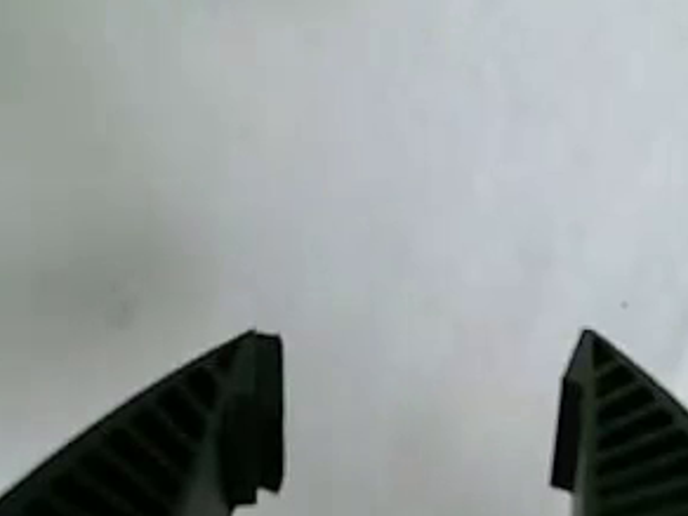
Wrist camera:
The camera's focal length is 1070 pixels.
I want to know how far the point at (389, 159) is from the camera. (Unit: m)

Depth: 0.182m.

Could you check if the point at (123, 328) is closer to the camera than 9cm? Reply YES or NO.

NO

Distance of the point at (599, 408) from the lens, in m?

It's roughly 0.115m from the lens.

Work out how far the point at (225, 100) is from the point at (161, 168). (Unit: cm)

Around 1.7cm, point to point.

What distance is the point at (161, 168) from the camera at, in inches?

That's 7.2in.

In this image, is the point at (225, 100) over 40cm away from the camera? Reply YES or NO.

NO

